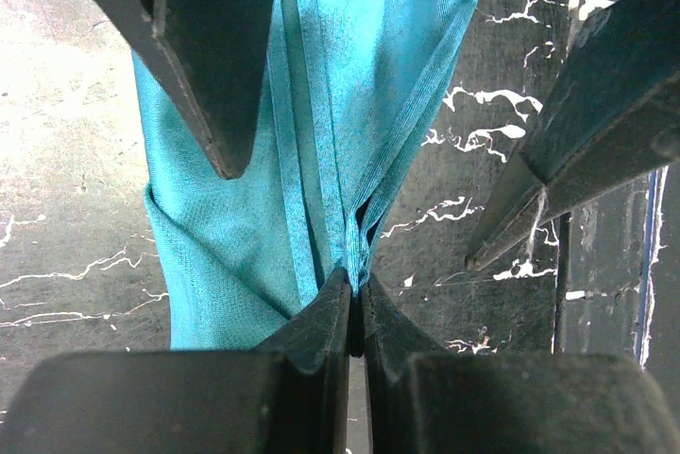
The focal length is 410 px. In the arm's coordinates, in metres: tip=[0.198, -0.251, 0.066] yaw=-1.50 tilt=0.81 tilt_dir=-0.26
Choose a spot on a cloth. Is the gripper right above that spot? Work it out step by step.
Cloth: at (257, 232)
Spot straight below the gripper: (328, 258)
Gap right in the image ~ -0.031 m
Gap up in the image ~ 0.013 m
Image right, in the arm's axes = (cos(yaw), sin(yaw)) = (cos(-1.50), sin(-1.50)) = (0.071, -0.997)
Image up, in the arm's axes = (-sin(yaw), cos(yaw)) = (0.997, 0.071)
Move = gap right * image right + gap up * image up = -0.031 * (0.071, -0.997) + 0.013 * (0.997, 0.071) = (0.011, 0.032) m
New position = tip + move = (0.198, -0.251) + (0.011, 0.032) = (0.209, -0.219) m
Length of the move = sqrt(0.011**2 + 0.032**2) = 0.034 m
Lined up (within 0.02 m)? 0.034 >= 0.02, so no
